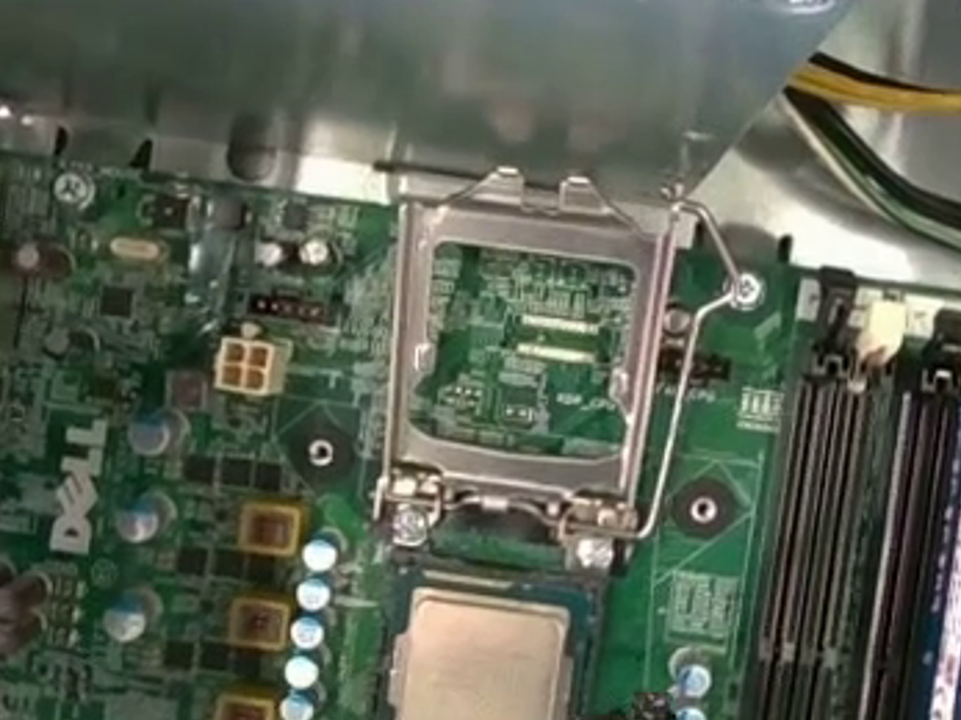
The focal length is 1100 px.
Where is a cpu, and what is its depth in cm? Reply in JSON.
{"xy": [483, 677], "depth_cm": 20.9}
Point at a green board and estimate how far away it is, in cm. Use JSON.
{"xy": [732, 483], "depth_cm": 21.5}
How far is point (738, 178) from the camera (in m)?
0.23
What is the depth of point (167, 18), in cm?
12.6
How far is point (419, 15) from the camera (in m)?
0.11
